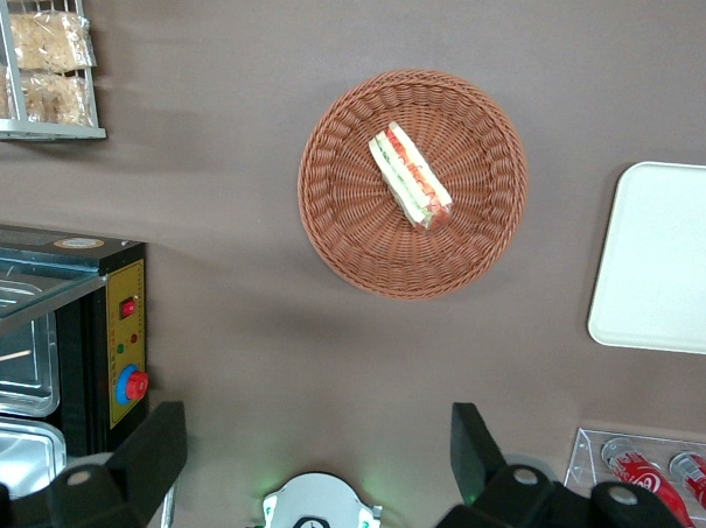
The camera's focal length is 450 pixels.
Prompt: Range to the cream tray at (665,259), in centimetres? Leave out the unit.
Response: 63.1

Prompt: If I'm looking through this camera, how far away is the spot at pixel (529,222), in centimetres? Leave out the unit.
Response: 63.5

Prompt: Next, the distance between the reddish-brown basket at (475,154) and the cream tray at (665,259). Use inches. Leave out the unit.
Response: 12.3

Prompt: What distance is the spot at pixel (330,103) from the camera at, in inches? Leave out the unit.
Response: 24.2

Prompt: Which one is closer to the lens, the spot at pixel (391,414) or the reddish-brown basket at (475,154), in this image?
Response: reddish-brown basket at (475,154)

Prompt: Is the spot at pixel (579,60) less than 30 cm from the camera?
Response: No

